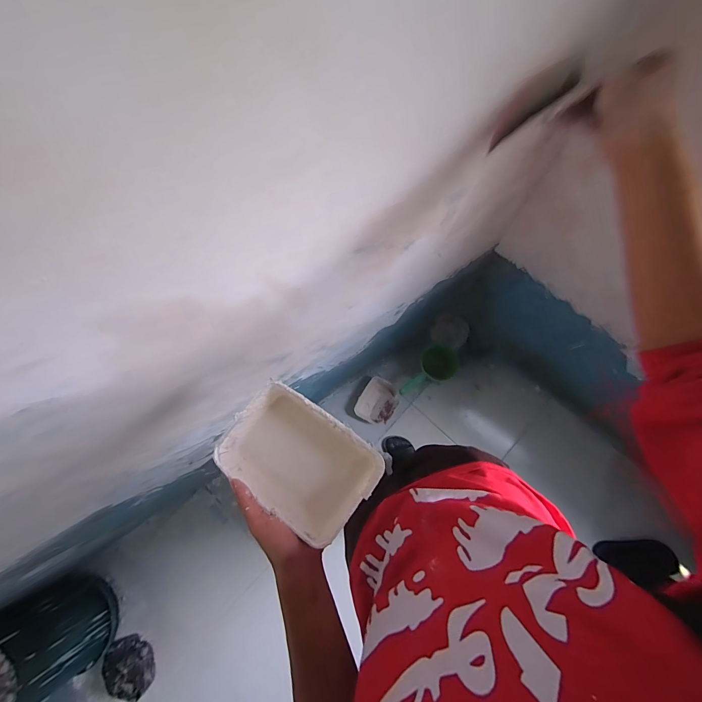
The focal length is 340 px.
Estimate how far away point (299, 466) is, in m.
0.389
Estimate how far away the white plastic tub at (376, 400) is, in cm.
139.1
